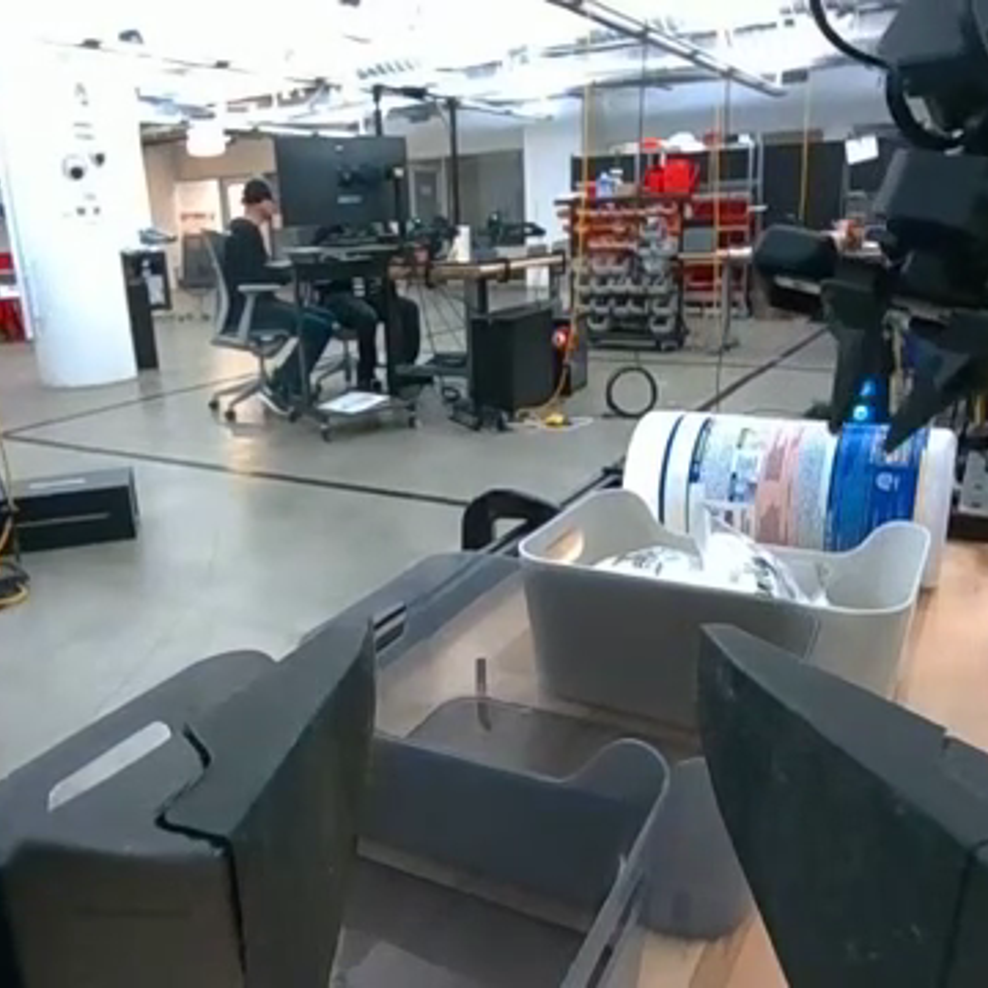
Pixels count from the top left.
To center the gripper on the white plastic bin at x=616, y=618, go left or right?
right
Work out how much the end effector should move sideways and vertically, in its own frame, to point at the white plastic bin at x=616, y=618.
right 5.6 cm, down 11.6 cm
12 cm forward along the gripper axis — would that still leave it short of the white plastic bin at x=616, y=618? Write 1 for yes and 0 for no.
1
